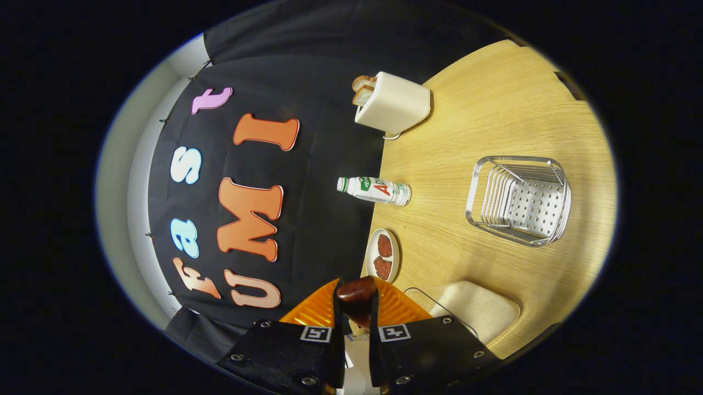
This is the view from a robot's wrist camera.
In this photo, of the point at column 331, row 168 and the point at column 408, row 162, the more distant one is the point at column 331, row 168.
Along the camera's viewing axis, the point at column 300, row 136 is 67.7 cm out.
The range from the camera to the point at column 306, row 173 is 70.3 cm.
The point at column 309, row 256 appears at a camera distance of 74.5 cm.
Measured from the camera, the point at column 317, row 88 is 65.5 cm away.
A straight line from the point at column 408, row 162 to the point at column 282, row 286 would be 83.1 cm long.
